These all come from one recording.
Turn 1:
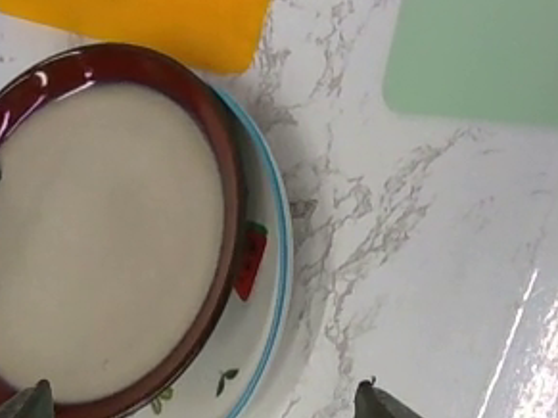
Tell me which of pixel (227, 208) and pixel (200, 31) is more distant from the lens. pixel (200, 31)
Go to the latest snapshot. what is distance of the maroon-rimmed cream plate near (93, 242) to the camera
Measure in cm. 38.1
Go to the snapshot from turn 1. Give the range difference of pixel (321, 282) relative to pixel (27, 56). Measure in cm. -17.9
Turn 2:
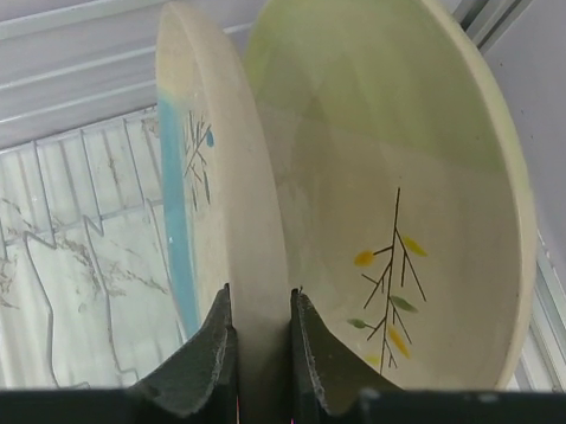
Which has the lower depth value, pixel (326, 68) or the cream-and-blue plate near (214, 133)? cream-and-blue plate near (214, 133)
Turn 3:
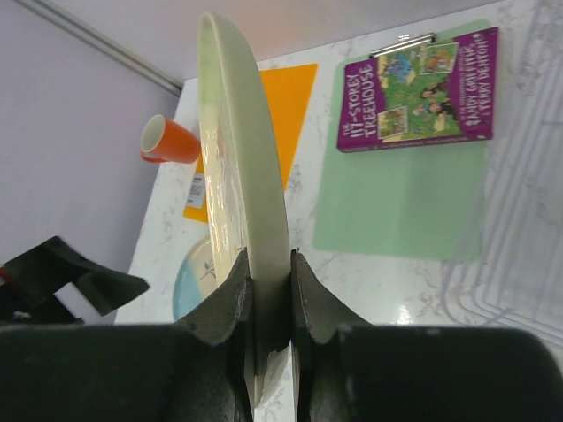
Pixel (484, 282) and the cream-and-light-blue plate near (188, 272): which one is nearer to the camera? pixel (484, 282)
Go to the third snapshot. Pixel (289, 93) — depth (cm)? 62.1
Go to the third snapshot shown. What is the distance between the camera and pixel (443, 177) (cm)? 41.8
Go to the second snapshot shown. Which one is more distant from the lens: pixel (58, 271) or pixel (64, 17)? pixel (58, 271)
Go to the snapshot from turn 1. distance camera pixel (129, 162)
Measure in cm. 38.0
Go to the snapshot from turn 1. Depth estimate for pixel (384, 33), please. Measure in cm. 33.4
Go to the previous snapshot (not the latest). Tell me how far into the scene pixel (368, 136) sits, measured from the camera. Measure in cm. 17.9
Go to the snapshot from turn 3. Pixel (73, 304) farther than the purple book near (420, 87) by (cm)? 34.8
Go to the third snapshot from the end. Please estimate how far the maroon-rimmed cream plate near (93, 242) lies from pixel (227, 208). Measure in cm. 8.7
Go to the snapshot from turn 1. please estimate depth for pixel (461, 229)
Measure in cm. 30.0
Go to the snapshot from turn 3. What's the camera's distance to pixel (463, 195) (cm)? 39.9
